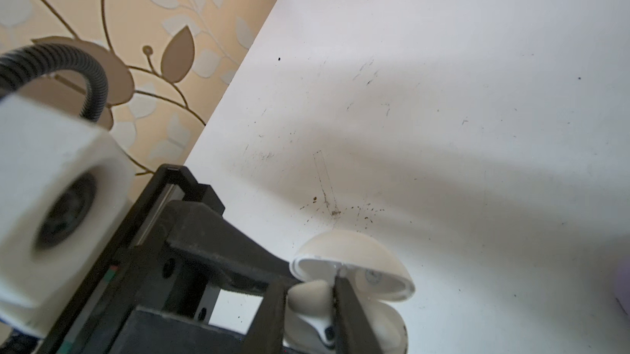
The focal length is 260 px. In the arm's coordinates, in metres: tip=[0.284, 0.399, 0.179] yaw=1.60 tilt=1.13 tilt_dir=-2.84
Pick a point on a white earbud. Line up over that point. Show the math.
White earbud: at (307, 296)
Going straight down, the gripper lands at: (407, 313)
Offset right in the picture ≈ 0.002 m
Offset up in the picture ≈ -0.001 m
Picture right, in the arm's axes = (cos(yaw), sin(yaw)) = (cos(1.60), sin(1.60)) = (-0.029, 1.000)
Picture up, in the arm's axes = (-sin(yaw), cos(yaw)) = (-1.000, -0.029)
Move = offset right * picture right + offset up * picture up = 0.002 * (-0.029, 1.000) + (-0.001) * (-1.000, -0.029) = (0.001, 0.002) m
Goal = tip + move = (0.284, 0.399) + (0.001, 0.002) = (0.285, 0.401) m
Length of the move = sqrt(0.001^2 + 0.002^2) = 0.002 m
Lined up before the move (within 0.02 m)? 0.002 < 0.02, so yes
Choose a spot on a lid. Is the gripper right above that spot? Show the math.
Lid: at (353, 258)
Going straight down, the gripper lands at: (407, 313)
Offset right in the picture ≈ 0.017 m (measured in the arm's xy plane; from this camera angle, the point appears left of the landing spot)
Offset up in the picture ≈ 0.010 m
Picture right, in the arm's axes = (cos(yaw), sin(yaw)) = (cos(1.60), sin(1.60)) = (-0.029, 1.000)
Picture up, in the arm's axes = (-sin(yaw), cos(yaw)) = (-1.000, -0.029)
Move = offset right * picture right + offset up * picture up = 0.017 * (-0.029, 1.000) + 0.010 * (-1.000, -0.029) = (-0.010, 0.017) m
Goal = tip + move = (0.284, 0.399) + (-0.010, 0.017) = (0.274, 0.416) m
Length of the move = sqrt((-0.010)^2 + 0.017^2) = 0.01972 m
Lined up (within 0.02 m)? 0.01972 < 0.02, so yes
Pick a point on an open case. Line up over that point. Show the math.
Open case: at (384, 325)
Going straight down, the gripper lands at: (407, 313)
Offset right in the picture ≈ 0.022 m (measured in the arm's xy plane; from this camera angle, the point appears left of the landing spot)
Offset up in the picture ≈ -0.010 m
Picture right, in the arm's axes = (cos(yaw), sin(yaw)) = (cos(1.60), sin(1.60)) = (-0.029, 1.000)
Picture up, in the arm's axes = (-sin(yaw), cos(yaw)) = (-1.000, -0.029)
Move = offset right * picture right + offset up * picture up = 0.022 * (-0.029, 1.000) + (-0.010) * (-1.000, -0.029) = (0.009, 0.022) m
Goal = tip + move = (0.284, 0.399) + (0.009, 0.022) = (0.293, 0.421) m
Length of the move = sqrt(0.009^2 + 0.022^2) = 0.024 m
Lined up before the move (within 0.02 m)? 0.024 >= 0.02, so no
